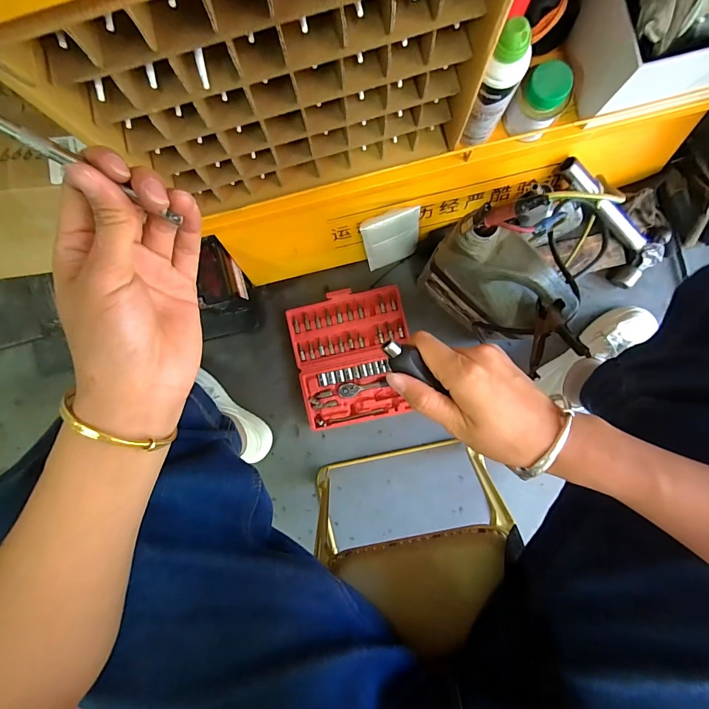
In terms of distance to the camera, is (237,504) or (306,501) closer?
(237,504)

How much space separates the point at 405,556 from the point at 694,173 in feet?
2.74

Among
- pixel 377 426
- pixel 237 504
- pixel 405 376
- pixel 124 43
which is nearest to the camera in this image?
pixel 405 376

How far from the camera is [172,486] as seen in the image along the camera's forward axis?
1.048ft

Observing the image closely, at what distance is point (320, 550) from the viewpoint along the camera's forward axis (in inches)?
19.72

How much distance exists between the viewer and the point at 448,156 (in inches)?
19.37

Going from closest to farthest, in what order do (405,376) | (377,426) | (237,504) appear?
(405,376) → (237,504) → (377,426)

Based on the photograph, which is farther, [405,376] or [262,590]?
[262,590]

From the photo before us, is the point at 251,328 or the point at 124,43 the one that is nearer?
the point at 124,43

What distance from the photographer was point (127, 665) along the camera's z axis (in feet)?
0.85

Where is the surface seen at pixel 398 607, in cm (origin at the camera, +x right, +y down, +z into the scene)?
(5.2, 29.6, 42.5)

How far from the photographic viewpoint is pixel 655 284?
2.423ft

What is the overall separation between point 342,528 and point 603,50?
0.86m

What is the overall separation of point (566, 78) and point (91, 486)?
0.59 m

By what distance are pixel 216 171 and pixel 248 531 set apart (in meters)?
0.42

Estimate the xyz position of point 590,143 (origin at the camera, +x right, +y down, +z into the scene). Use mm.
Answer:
(368, -329, 565)

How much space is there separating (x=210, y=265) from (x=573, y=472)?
0.60m

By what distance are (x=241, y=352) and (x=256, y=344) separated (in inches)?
1.45

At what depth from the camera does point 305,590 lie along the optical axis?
1.188 feet

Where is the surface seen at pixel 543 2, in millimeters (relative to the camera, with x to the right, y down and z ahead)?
(200, -374, 385)

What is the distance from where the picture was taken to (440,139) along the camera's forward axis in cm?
48.2

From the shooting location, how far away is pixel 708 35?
0.39 m

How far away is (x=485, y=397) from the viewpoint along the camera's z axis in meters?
0.23
